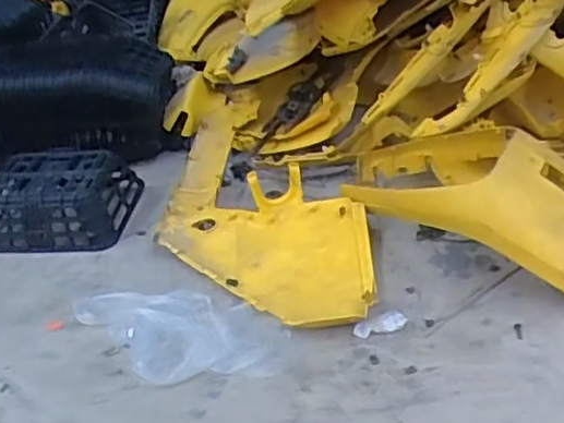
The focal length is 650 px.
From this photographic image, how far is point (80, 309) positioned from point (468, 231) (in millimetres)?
707

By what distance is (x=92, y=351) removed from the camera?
1.118 meters

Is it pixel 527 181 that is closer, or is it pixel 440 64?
pixel 527 181

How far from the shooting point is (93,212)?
1.368 meters

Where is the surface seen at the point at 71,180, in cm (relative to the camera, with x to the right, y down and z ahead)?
(-43.6, -6.4, 136.5)

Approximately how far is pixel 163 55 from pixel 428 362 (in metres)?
1.104

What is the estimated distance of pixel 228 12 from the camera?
2.135 m

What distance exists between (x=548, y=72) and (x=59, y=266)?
3.807ft

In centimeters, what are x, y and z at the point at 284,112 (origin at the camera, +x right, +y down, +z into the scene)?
(0.6, -25.3, 167.9)

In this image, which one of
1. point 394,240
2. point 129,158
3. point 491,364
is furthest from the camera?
point 129,158

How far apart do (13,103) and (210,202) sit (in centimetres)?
54.8

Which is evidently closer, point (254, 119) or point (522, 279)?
point (522, 279)

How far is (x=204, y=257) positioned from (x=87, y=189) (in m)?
0.303

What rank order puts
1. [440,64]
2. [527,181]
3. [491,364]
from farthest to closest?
1. [440,64]
2. [527,181]
3. [491,364]

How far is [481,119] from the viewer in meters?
1.434

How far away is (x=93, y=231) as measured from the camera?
53.88 inches

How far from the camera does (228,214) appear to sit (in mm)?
1353

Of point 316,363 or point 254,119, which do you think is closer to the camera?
point 316,363

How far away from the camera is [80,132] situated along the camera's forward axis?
160.5cm

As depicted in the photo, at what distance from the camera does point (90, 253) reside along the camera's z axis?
136.0 cm

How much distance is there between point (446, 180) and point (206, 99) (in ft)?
2.198

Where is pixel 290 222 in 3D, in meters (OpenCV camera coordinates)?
(0.018, 0.023, 1.323)

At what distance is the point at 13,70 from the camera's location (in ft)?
5.144
